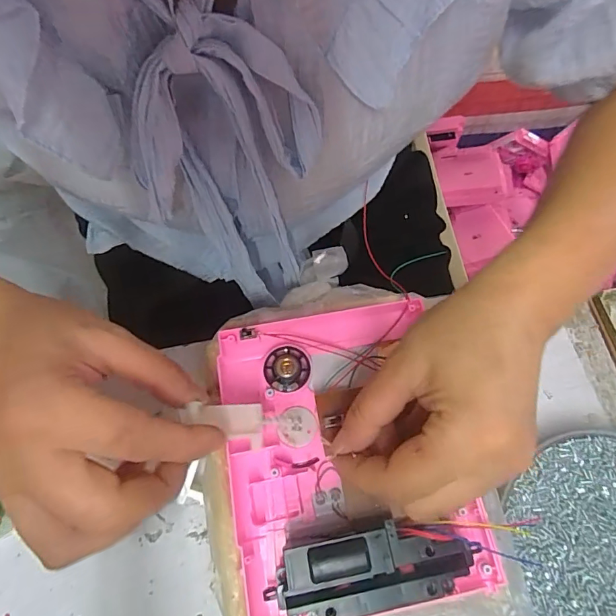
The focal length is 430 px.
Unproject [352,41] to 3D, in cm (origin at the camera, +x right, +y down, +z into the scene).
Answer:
(2.0, -12.0, 19.4)

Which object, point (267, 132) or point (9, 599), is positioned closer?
point (267, 132)

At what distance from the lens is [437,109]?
0.27 m

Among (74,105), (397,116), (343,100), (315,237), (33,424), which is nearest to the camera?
(33,424)

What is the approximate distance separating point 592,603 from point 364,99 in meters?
0.30

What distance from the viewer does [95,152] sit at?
0.20 m

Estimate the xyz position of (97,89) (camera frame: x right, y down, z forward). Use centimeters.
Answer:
(-9.4, -9.8, 19.6)

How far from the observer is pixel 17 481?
0.18 m

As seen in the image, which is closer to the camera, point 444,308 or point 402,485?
point 402,485

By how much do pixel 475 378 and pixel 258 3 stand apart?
0.18 metres

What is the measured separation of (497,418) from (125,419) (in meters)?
0.15

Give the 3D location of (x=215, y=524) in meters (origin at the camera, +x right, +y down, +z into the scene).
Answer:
(-0.050, 0.117, 0.237)

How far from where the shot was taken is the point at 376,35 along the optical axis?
198mm

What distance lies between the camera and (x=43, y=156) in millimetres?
242

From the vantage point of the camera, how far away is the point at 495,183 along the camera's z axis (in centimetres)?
73.5

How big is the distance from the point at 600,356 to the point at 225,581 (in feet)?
0.94

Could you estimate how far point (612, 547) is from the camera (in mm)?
245

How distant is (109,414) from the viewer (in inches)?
7.12

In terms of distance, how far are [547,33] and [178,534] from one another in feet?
1.16

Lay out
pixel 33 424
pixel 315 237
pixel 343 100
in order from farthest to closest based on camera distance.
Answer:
pixel 315 237, pixel 343 100, pixel 33 424

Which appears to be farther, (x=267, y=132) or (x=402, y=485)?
(x=267, y=132)

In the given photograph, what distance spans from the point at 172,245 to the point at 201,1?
0.21 metres

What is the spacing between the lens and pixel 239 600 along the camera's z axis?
0.730 ft
